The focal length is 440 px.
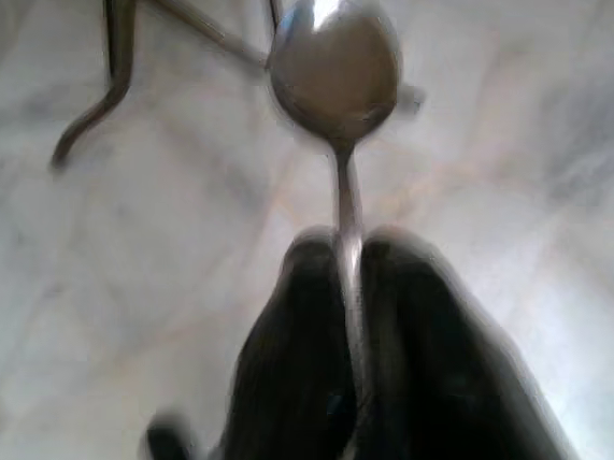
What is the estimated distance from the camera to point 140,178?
2.629ft

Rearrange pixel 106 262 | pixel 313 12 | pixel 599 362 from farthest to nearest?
pixel 106 262 → pixel 599 362 → pixel 313 12

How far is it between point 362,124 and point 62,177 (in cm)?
84.6

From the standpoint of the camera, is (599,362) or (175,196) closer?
(599,362)

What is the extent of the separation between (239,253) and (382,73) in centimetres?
61.4

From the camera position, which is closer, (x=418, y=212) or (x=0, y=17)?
(x=418, y=212)

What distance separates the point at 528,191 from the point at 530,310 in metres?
0.181

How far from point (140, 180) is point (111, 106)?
14.6 centimetres

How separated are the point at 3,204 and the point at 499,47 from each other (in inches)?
38.45

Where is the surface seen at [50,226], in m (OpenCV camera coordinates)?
(-0.483, -0.007, 0.797)

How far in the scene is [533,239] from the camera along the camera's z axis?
25.85 inches

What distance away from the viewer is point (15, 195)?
2.667ft

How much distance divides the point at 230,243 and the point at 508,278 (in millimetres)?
433

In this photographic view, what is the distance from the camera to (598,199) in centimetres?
66.3

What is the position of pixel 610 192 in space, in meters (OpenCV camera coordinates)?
(0.455, -0.056, 0.665)

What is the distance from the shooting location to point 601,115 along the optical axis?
72.3 centimetres

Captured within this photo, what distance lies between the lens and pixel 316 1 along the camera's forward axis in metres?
0.117

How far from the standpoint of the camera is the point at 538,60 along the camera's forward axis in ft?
2.598

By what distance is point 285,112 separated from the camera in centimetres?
11.9

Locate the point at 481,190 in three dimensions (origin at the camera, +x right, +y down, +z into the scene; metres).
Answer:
(0.271, -0.061, 0.686)

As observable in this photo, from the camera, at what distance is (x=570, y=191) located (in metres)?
0.672

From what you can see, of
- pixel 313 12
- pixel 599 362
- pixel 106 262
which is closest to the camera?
pixel 313 12
